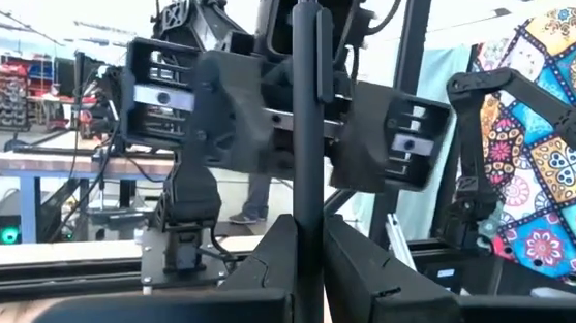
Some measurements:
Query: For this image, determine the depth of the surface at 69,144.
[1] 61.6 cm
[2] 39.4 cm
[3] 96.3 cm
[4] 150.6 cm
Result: [4]
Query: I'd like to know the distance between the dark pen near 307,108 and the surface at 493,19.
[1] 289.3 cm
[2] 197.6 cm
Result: [1]
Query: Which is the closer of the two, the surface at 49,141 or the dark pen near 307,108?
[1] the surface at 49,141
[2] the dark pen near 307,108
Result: [2]
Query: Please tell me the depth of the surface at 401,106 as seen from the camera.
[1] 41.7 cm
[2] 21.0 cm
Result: [2]
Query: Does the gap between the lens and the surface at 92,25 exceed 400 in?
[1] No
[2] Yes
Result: [1]
